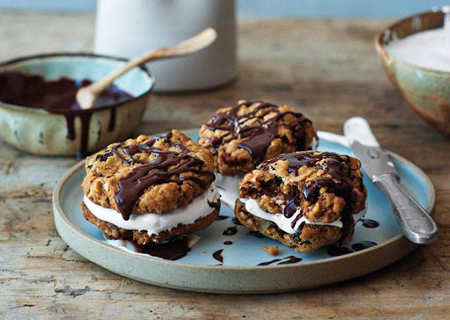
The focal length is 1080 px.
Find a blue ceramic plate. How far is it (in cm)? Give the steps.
Pixel: (247, 243)
Edge pixels: (70, 246), (430, 209)
Apparent size = √((430 − 70)² + (246 − 209)²) = 362 px
Physical size ≈ 19.6 cm
Depth = focal length × physical size / apparent size = 1080 × 19.6 / 362 = 58.5 cm
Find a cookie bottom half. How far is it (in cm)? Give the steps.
Pixel: (297, 239)
Edge pixels: (234, 214), (349, 240)
Apparent size = √((349 − 234)² + (240 − 214)²) = 118 px
Physical size ≈ 6.4 cm
Depth = focal length × physical size / apparent size = 1080 × 6.4 / 118 = 58.6 cm
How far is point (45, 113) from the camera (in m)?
0.724
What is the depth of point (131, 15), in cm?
85.6
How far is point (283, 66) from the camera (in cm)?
95.9
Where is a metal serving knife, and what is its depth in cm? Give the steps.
Pixel: (389, 183)
Edge pixels: (348, 119), (428, 242)
Apparent size = √((428 − 348)² + (242 − 119)²) = 147 px
Physical size ≈ 8.7 cm
Depth = focal length × physical size / apparent size = 1080 × 8.7 / 147 = 63.9 cm
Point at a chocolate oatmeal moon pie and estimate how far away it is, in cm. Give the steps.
Pixel: (150, 189)
Edge pixels: (84, 195), (214, 182)
Apparent size = √((214 − 84)² + (195 − 182)²) = 131 px
Physical size ≈ 7.2 cm
Depth = focal length × physical size / apparent size = 1080 × 7.2 / 131 = 59.4 cm
